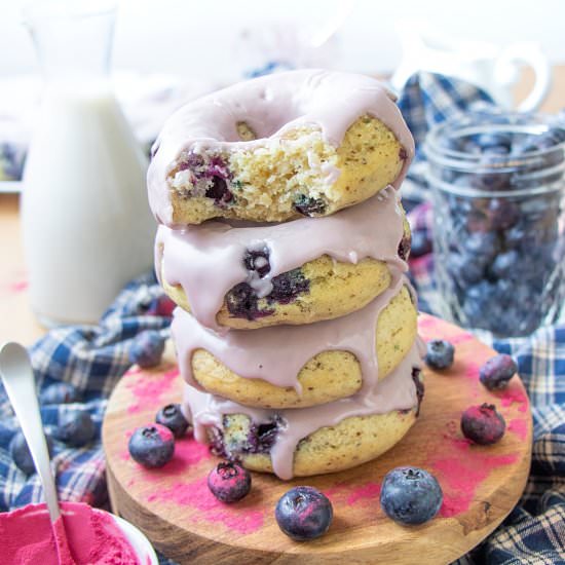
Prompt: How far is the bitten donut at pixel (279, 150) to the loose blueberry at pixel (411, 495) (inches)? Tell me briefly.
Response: Around 4.2 in.

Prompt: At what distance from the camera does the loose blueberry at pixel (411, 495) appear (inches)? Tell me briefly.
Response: 13.6 in, roughly.

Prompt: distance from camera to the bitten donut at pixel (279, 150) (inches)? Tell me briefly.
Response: Maybe 13.0 in.

